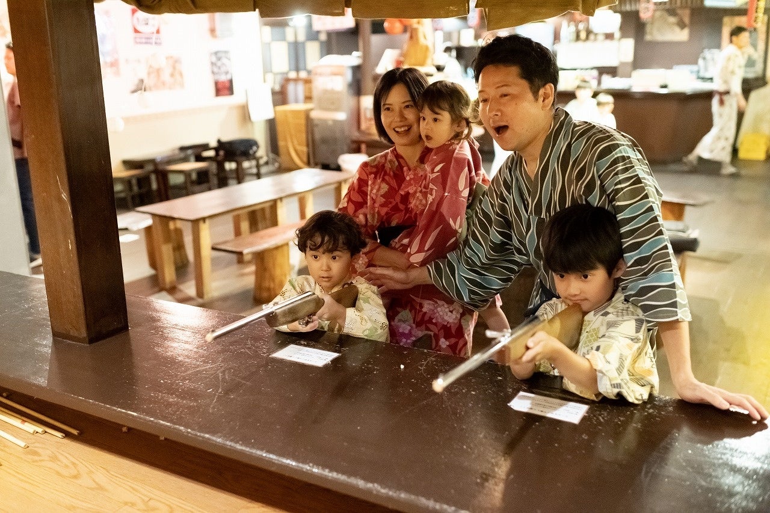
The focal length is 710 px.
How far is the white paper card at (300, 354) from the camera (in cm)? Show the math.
Edges: (270, 356), (339, 353)
Physical size: about 19.4 cm
Size in pixels = sqrt((339 - 270)^2 + (356 - 353)^2) = 69 px
Depth = focal length * physical size / size in pixels = 710 * 19.4 / 69 = 199.6 cm
